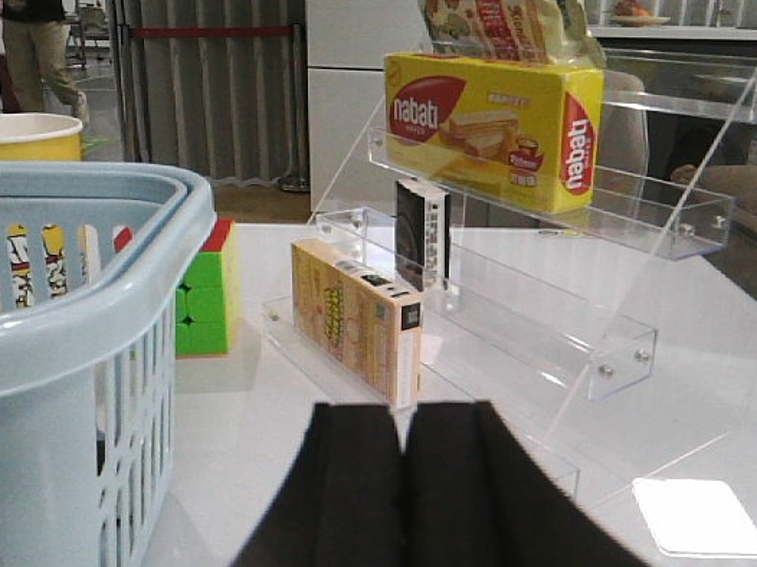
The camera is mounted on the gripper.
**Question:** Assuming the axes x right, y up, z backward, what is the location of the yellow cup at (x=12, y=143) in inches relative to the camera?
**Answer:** -10.7, 3.4, -20.2

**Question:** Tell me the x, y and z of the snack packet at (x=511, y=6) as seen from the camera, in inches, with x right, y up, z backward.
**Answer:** 3.3, 7.1, -19.6

